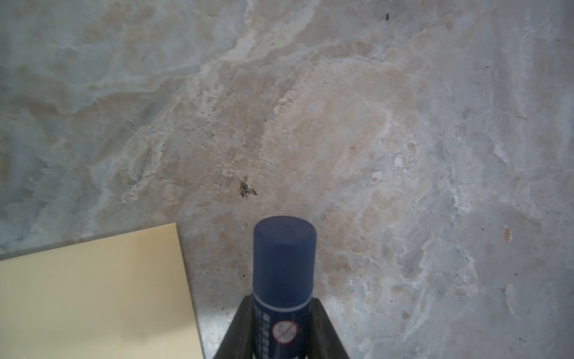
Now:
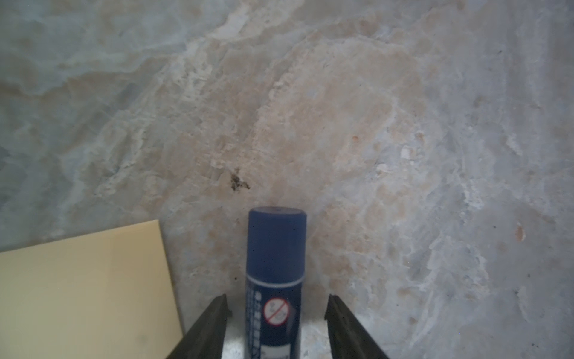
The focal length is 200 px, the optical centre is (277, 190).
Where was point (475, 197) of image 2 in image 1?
[464, 202]
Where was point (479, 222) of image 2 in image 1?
[468, 224]
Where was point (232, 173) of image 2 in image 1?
[240, 181]
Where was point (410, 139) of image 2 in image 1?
[403, 149]
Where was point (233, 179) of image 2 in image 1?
[242, 186]
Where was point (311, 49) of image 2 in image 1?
[312, 68]
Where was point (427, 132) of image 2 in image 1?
[419, 142]
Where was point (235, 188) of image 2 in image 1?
[243, 194]
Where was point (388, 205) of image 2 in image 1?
[382, 209]
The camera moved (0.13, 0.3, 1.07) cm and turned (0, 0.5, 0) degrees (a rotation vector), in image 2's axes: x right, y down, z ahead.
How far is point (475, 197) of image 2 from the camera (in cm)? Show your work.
Match in image 1: (464, 202)
Lens distortion: small
Corrected for the turn = (464, 202) rotated by (0, -0.5, 0) degrees = (461, 202)
Parallax in x = 461 - 475 = -14 px
Pixels from centre = 461 - 277 = 184 px
Depth = (focal length · move right - pixels from centre · move ahead) / parallax = (200 · 0.13 - 184 · 1.07) / (-14) = (26 - 196.88) / (-14) = -170.88 / (-14) = 12.2 cm
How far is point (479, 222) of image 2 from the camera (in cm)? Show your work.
Match in image 1: (468, 224)
Lens distortion: small
Corrected for the turn = (468, 224) rotated by (0, -0.5, 0) degrees = (465, 224)
Parallax in x = 465 - 479 = -14 px
Pixels from centre = 465 - 277 = 188 px
Depth = (focal length · move right - pixels from centre · move ahead) / parallax = (200 · 0.13 - 188 · 1.07) / (-14) = (26 - 201.16) / (-14) = -175.16 / (-14) = 12.5 cm
